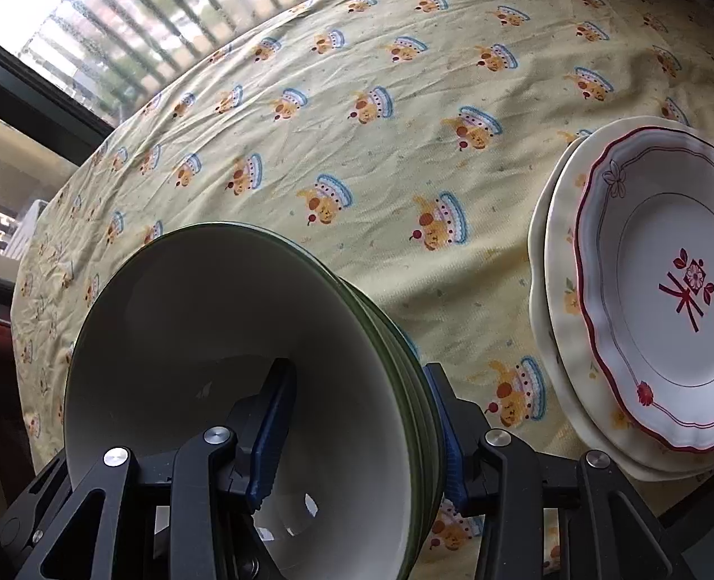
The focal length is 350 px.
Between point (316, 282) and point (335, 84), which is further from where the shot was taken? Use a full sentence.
Looking at point (335, 84) and point (316, 282), the one further back is point (335, 84).

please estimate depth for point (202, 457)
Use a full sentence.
Relative to the camera, point (202, 457) sits at a depth of 6.8 centimetres.

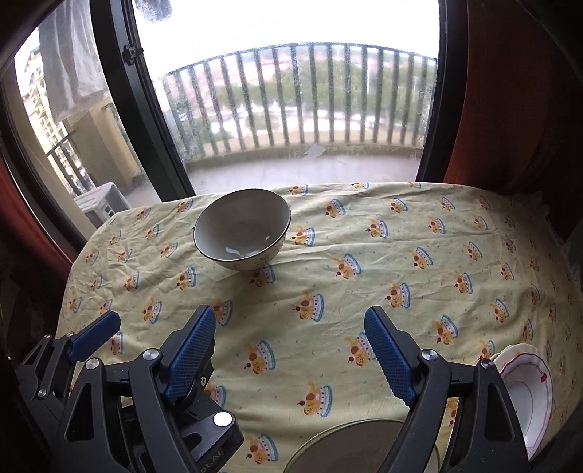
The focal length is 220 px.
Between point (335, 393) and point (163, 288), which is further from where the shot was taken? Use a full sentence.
Looking at point (163, 288) and point (335, 393), the one further back is point (163, 288).

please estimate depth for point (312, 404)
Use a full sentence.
Relative to the camera, point (312, 404) sits at a depth of 19.9 centimetres.

